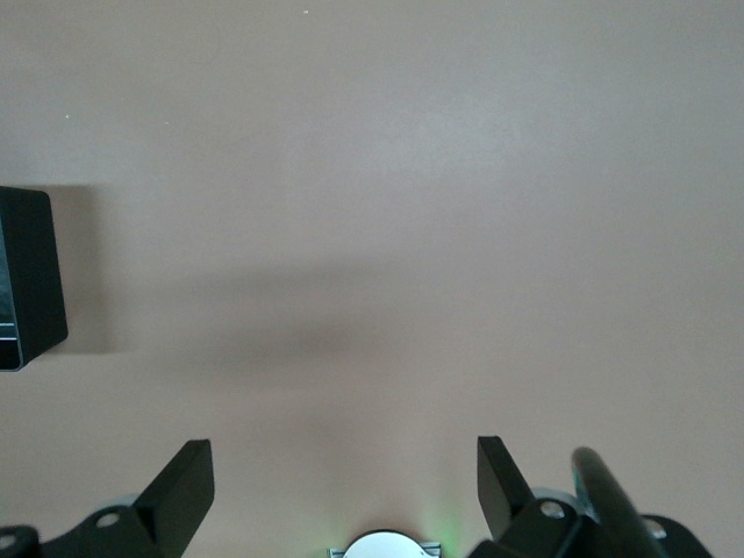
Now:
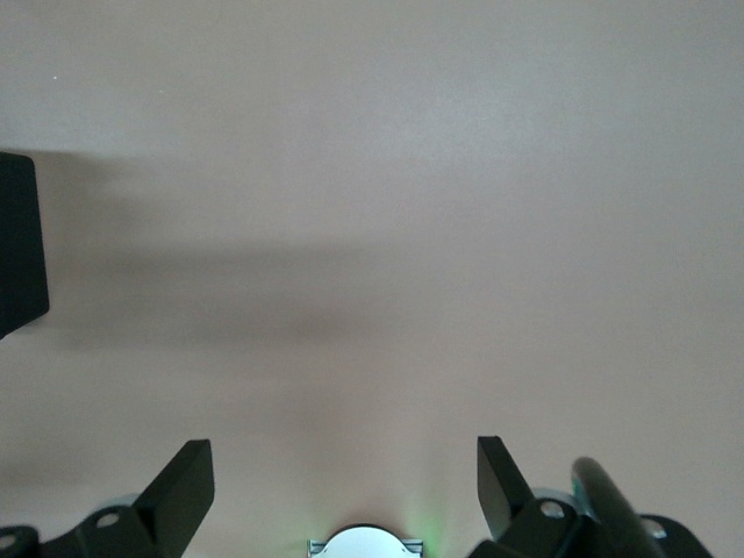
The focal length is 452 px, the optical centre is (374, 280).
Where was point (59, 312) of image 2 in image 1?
[77, 338]
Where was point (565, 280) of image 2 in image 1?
[562, 279]
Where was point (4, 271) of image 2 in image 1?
[26, 301]
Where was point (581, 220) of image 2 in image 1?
[573, 220]
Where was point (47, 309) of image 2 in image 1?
[65, 336]
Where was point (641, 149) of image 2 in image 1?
[625, 149]
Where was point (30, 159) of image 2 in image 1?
[46, 194]
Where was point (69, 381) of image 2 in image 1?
[89, 405]
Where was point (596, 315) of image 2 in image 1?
[595, 311]
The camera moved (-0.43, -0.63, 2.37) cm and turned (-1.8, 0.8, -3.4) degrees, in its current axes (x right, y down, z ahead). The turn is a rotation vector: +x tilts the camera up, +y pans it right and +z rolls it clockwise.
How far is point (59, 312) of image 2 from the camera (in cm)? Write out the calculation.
In image 1: (77, 338)
Lens distortion: small
Corrected for the turn = (77, 338) rotated by (1.8, -0.8, 3.4) degrees = (66, 306)
Parallax in x = 66 − 59 = 7 px, too small to triangulate
Estimated depth ≈ 65.0 cm
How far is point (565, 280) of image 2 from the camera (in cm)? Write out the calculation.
In image 1: (562, 279)
Lens distortion: small
Corrected for the turn = (562, 279) rotated by (1.8, -0.8, 3.4) degrees = (555, 276)
Parallax in x = 555 − 565 = -10 px
Pixels from centre = 555 − 374 = 181 px
Depth = (focal length × move right − pixels from centre × move ahead) ÷ parallax = (452 × (-0.43) − 181 × 2.37) ÷ (-10) = (-194.36 − 428.97) ÷ (-10) = -623.33 ÷ (-10) = 62.3 cm
